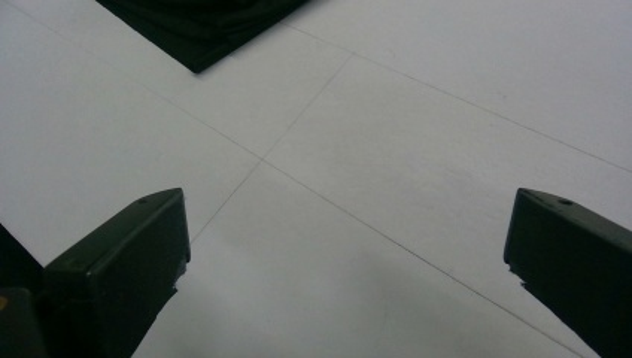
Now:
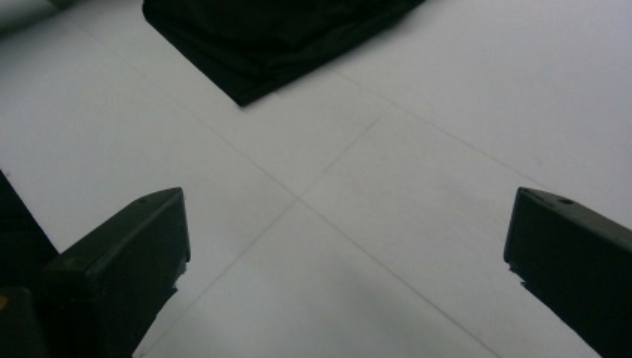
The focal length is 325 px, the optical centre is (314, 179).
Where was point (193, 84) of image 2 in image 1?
[143, 56]
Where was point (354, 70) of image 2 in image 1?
[310, 24]
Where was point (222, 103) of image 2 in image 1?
[176, 73]
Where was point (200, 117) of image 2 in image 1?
[154, 89]
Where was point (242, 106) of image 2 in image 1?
[197, 73]
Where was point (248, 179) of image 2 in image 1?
[209, 147]
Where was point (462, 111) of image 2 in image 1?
[425, 53]
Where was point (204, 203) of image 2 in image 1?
[167, 176]
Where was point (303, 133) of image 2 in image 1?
[262, 94]
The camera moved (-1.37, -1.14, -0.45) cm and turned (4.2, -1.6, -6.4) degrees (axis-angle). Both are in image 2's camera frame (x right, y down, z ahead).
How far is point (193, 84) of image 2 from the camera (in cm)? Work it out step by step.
In image 1: (143, 56)
Lens distortion: small
Corrected for the turn = (143, 56) rotated by (-4.2, 1.6, 6.4) degrees = (171, 67)
Disparity in x = 171 − 193 = -22 px
Pixels from centre = 171 − 314 = -143 px
Depth = (focal length × move right − pixels from centre × move ahead) / disparity = (325 × (-1.37) − (-143) × (-0.45)) / (-22) = (-445.25 − 64.35) / (-22) = -509.6 / (-22) = 23.2 cm
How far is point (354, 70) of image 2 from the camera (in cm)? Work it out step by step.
In image 1: (310, 24)
Lens distortion: small
Corrected for the turn = (310, 24) rotated by (-4.2, 1.6, 6.4) degrees = (335, 53)
Disparity in x = 335 − 354 = -19 px
Pixels from centre = 335 − 314 = 21 px
Depth = (focal length × move right − pixels from centre × move ahead) / disparity = (325 × (-1.37) − 21 × (-0.45)) / (-19) = (-445.25 − (-9.45)) / (-19) = -435.8 / (-19) = 22.9 cm
